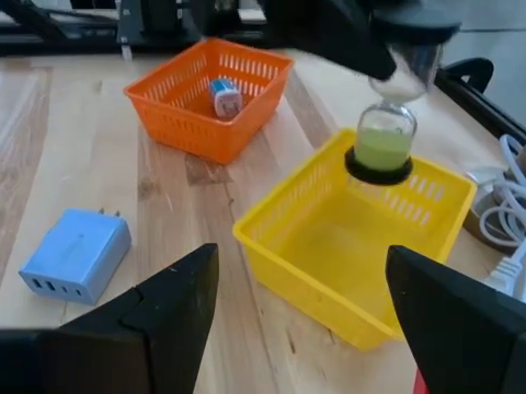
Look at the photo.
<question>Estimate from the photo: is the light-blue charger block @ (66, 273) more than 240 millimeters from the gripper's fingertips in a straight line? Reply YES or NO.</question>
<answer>NO.</answer>
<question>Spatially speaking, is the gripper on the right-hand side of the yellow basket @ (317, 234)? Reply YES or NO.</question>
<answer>NO.</answer>
